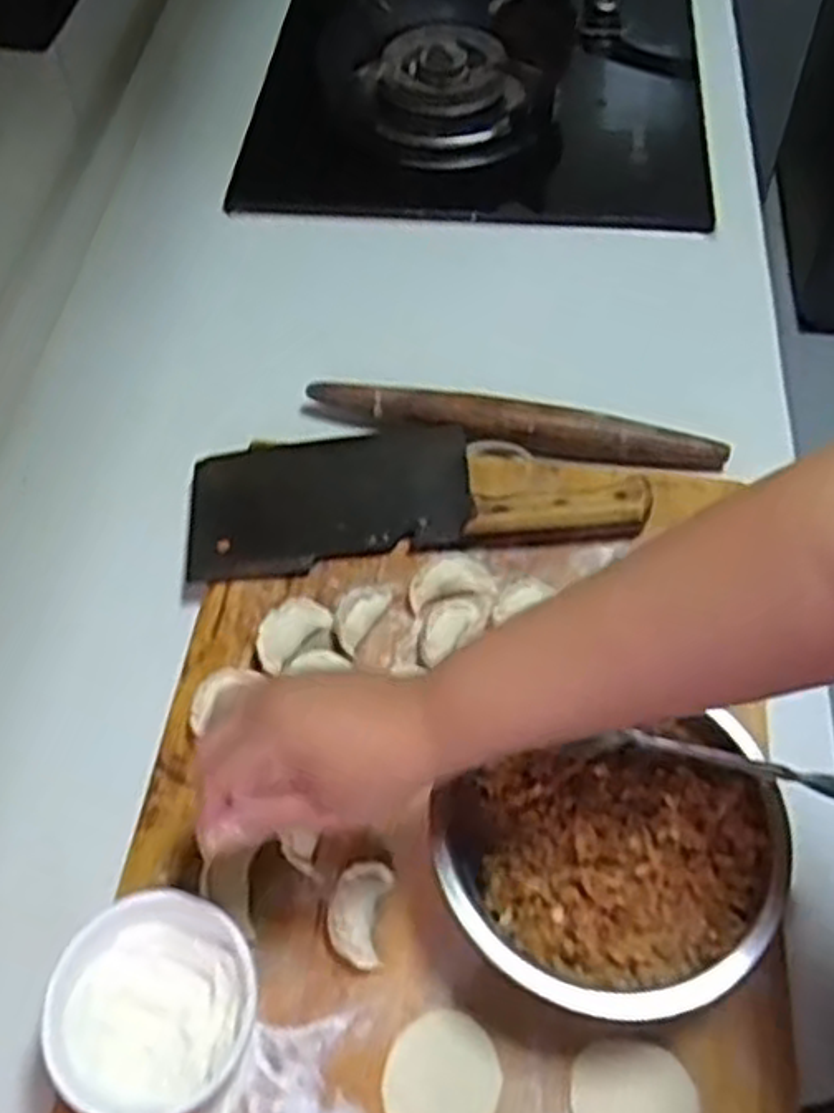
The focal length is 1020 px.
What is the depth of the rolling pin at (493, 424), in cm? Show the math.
Edges: (305, 391), (727, 459)
Real size ≈ 31.2 cm
Size in the image = √((727 − 305)² + (459 − 391)²) = 427 px
Distance = focal length × real size ÷ size in the image = 1020 × 31.2 ÷ 427 = 74.5 cm
